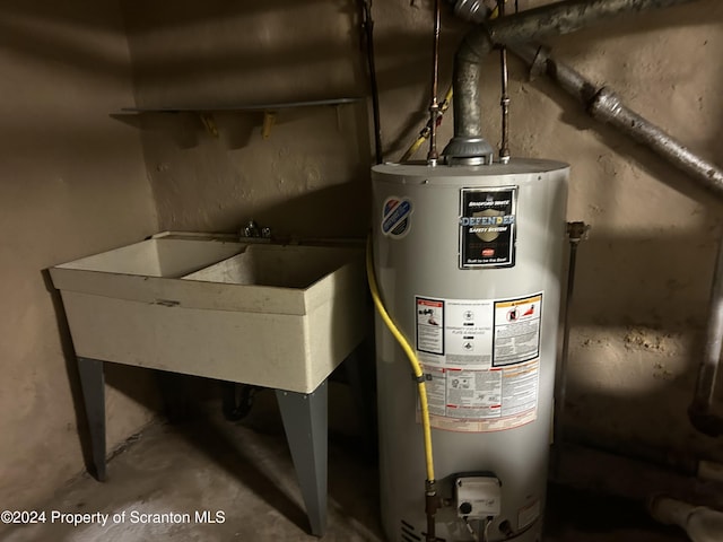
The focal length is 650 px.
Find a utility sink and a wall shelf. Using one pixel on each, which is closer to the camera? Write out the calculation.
Utility sink: at (219, 307), depth ~ 180.1 cm
Wall shelf: at (246, 106), depth ~ 212.6 cm
Depths: 180.1 < 212.6
Closer: utility sink
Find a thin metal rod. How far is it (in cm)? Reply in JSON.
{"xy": [566, 329], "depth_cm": 188.0}
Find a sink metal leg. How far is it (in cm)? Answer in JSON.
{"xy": [308, 447], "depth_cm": 184.2}
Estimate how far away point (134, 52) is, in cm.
236.9
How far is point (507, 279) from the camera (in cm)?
155.7
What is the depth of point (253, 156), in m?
2.283
